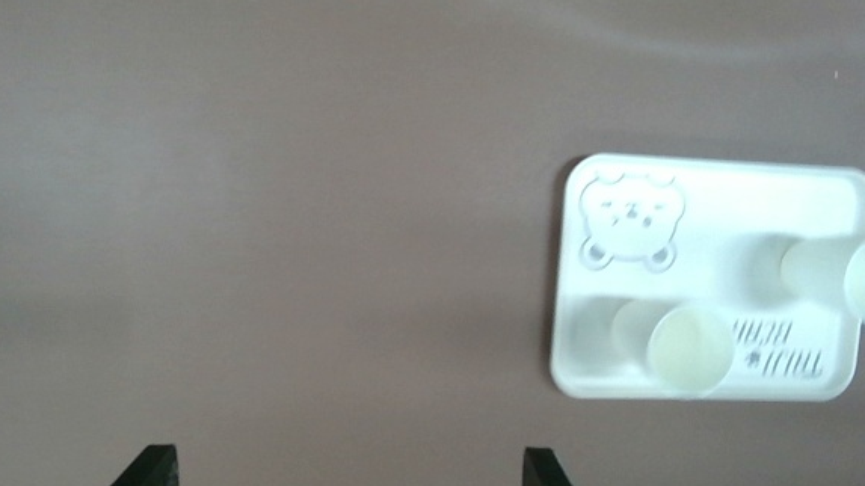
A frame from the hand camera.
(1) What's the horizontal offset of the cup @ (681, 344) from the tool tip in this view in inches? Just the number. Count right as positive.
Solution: 10.0
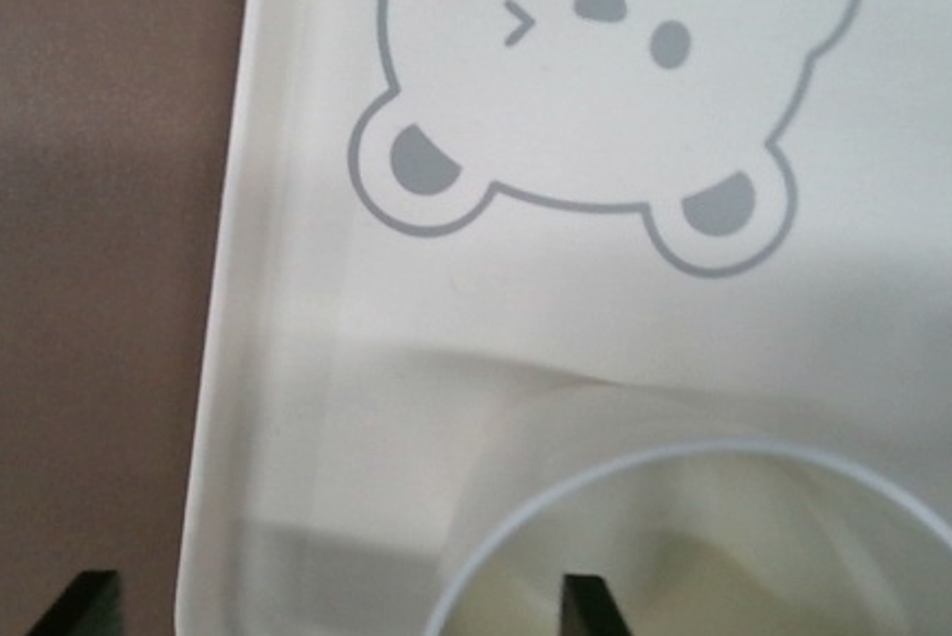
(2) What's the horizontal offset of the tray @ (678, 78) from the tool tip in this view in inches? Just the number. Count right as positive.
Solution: 2.7
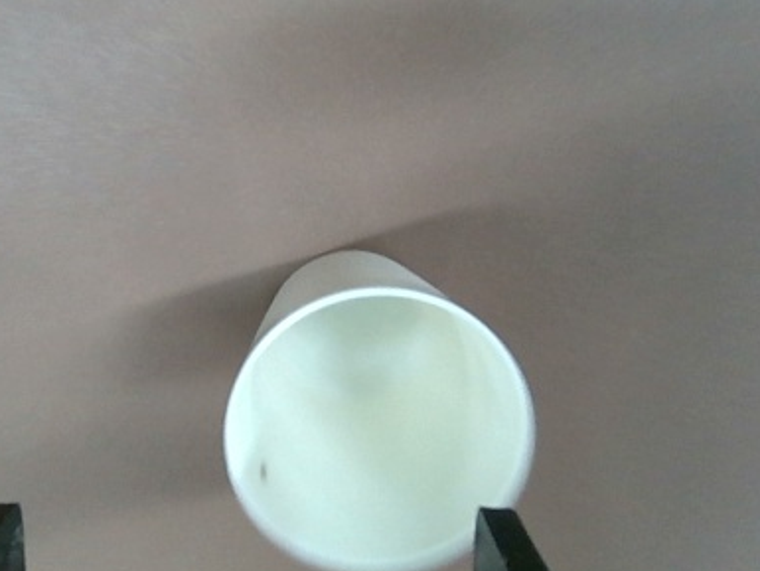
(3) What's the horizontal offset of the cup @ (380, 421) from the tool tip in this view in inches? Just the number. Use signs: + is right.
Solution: 1.5
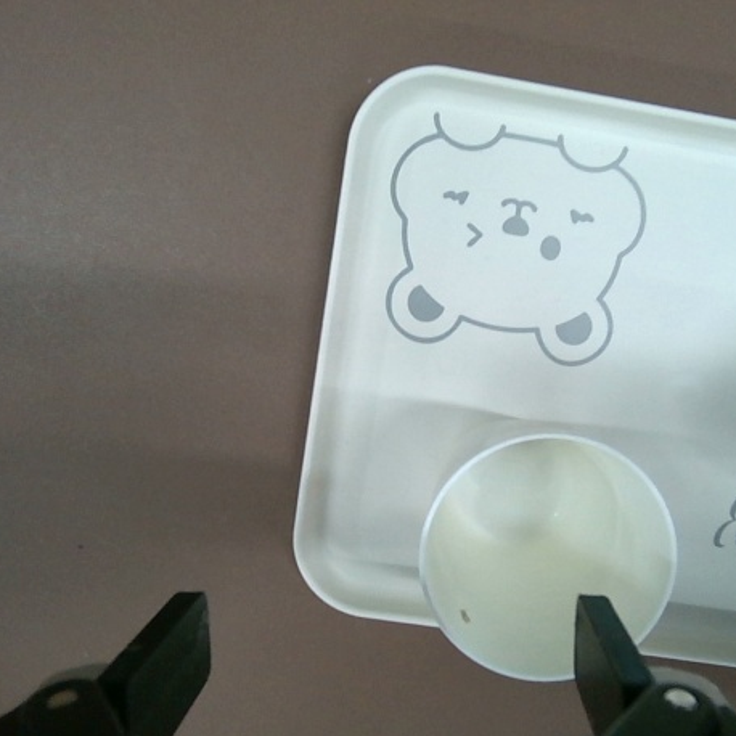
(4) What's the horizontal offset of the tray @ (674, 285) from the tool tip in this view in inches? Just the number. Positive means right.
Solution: 4.3
